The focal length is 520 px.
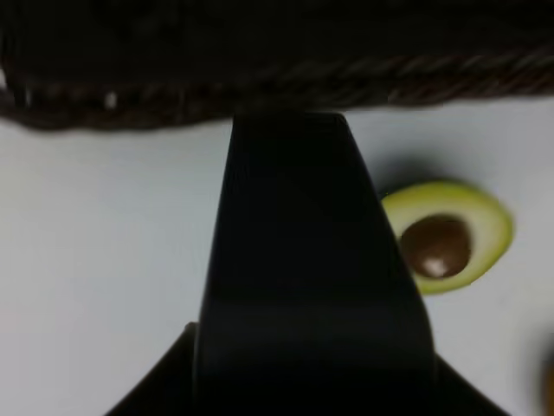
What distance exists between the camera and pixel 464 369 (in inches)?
13.57

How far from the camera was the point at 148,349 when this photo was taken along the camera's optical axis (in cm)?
29.6

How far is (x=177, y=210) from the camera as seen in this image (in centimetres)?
26.9

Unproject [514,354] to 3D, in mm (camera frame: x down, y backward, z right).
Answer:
(93, -348, 153)

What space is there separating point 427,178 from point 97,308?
0.628 ft

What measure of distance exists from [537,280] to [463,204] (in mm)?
117

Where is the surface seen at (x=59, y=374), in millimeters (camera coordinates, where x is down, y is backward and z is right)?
(90, -291, -122)

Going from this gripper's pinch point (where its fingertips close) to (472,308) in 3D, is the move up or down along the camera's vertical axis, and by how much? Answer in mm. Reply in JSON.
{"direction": "down", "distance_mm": 30}

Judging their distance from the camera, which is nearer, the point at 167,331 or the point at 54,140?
the point at 54,140

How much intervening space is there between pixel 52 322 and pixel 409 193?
0.645ft

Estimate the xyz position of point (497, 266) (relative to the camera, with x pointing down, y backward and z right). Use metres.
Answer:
(0.033, -0.320, 0.130)

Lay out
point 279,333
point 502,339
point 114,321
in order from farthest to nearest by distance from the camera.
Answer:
point 502,339
point 114,321
point 279,333

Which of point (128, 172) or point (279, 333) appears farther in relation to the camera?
point (128, 172)

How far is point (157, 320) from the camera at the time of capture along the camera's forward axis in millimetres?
291

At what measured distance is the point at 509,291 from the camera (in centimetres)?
32.8

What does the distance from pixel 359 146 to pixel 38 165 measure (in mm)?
157

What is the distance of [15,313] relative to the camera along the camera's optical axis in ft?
0.90

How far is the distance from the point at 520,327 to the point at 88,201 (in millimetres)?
273

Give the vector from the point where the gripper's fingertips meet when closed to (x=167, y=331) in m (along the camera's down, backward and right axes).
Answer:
(0.037, -0.171, -0.067)

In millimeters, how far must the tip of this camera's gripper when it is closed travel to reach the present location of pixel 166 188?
159

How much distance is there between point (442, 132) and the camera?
27.9 centimetres

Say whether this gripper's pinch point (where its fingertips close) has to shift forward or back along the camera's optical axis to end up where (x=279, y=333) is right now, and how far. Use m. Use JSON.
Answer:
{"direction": "back", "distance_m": 0.053}

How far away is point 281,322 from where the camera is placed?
0.07m

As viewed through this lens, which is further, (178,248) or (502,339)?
(502,339)

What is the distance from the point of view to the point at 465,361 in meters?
0.34

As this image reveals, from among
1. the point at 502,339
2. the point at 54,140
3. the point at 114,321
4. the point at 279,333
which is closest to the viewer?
the point at 279,333

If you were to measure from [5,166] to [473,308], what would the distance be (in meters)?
0.27
